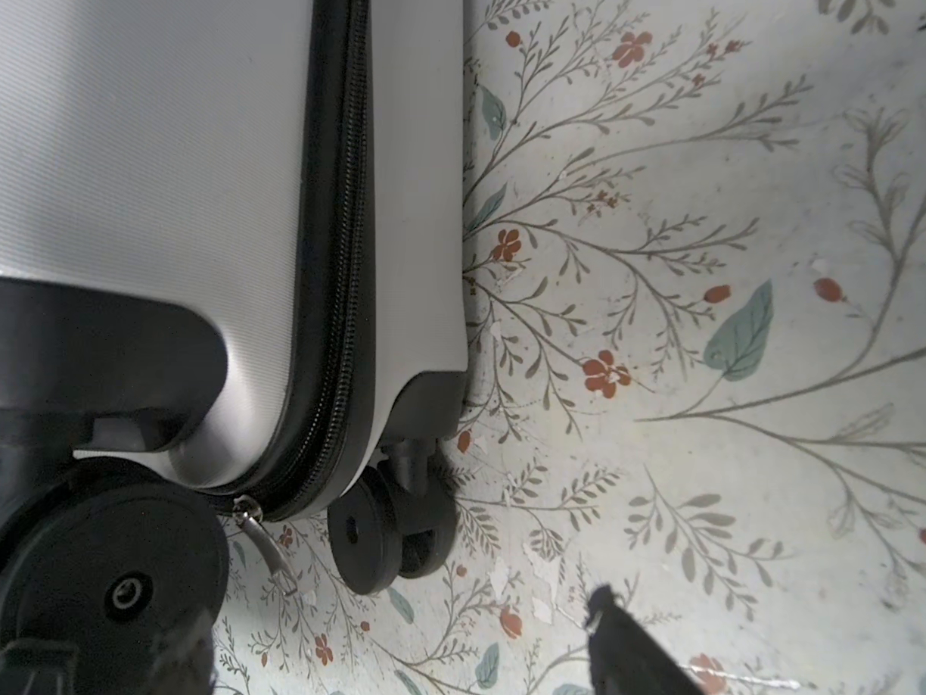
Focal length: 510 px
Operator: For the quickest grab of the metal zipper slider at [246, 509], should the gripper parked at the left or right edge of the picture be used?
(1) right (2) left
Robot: 2
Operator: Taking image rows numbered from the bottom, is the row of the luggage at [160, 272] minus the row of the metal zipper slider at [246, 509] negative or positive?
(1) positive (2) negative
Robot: 1
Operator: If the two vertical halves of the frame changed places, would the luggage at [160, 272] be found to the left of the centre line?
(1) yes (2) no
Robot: 2
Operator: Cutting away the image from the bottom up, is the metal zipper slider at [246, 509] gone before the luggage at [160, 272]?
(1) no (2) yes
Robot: 2
